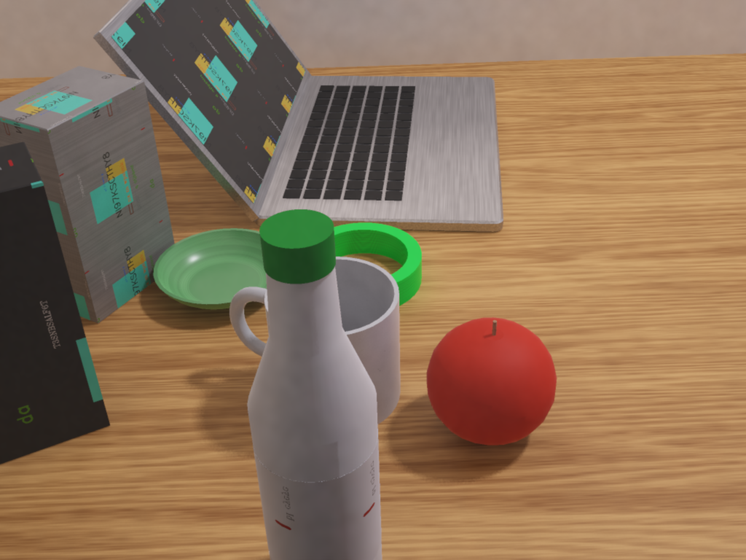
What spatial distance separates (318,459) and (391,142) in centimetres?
56.1

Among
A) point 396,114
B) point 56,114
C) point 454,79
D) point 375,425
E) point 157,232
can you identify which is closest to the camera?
point 375,425

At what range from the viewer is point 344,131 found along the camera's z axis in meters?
0.923

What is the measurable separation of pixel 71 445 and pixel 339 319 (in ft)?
0.946

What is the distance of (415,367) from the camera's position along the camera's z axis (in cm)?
63.1

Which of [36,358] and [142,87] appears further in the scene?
[142,87]

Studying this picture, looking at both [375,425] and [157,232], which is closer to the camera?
[375,425]

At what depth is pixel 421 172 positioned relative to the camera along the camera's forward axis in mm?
846

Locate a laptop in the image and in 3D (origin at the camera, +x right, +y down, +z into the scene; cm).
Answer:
(312, 122), at (-6.6, -17.0, 94.4)

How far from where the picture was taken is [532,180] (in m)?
0.852

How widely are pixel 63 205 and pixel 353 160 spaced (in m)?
0.325

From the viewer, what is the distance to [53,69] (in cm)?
109.9

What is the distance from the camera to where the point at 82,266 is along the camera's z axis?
65.2 cm

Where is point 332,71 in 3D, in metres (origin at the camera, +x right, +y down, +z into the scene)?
(-0.051, -0.260, 1.093)

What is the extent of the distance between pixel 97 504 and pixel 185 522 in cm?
5.8

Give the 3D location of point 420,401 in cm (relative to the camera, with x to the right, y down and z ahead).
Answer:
(3.3, 8.4, 60.2)

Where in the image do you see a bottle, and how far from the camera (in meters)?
[312,405], 0.376 meters

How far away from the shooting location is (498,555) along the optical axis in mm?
497

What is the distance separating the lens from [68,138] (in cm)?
60.6
